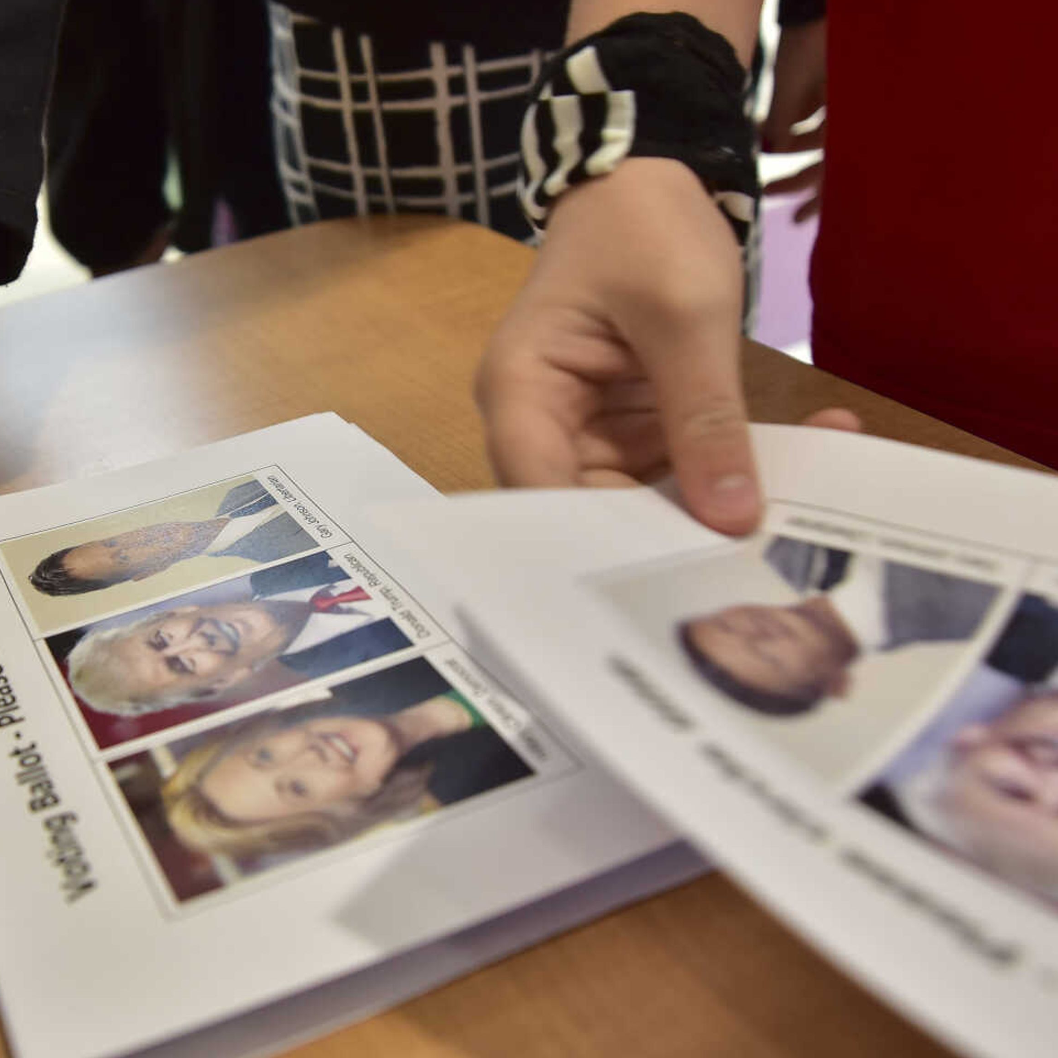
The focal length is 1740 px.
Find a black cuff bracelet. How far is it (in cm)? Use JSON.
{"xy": [642, 112], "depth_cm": 62.8}
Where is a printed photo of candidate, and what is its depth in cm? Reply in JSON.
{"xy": [312, 773], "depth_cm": 51.1}
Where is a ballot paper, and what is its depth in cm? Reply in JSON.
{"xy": [231, 761], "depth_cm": 51.8}
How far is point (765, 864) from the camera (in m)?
0.405
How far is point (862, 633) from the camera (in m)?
0.491
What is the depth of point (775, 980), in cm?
46.0
